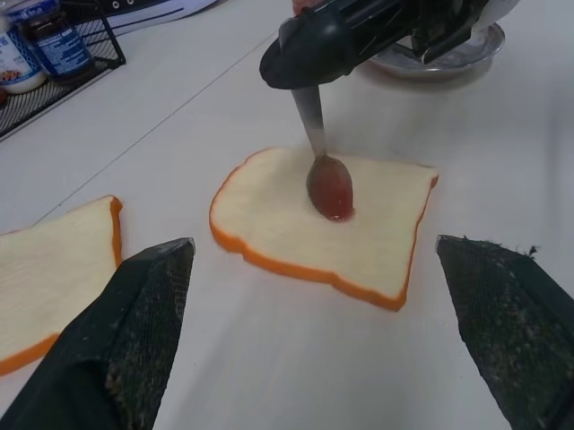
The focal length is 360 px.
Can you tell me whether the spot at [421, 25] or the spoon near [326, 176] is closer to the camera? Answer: the spot at [421, 25]
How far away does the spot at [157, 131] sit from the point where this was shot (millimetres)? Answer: ~347 mm
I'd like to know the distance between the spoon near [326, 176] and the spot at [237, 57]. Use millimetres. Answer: ~280 mm
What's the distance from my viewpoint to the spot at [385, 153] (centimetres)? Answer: ~28.1 cm
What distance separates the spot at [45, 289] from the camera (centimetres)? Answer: ~22.1 cm
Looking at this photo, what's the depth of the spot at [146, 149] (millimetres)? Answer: ~328 mm
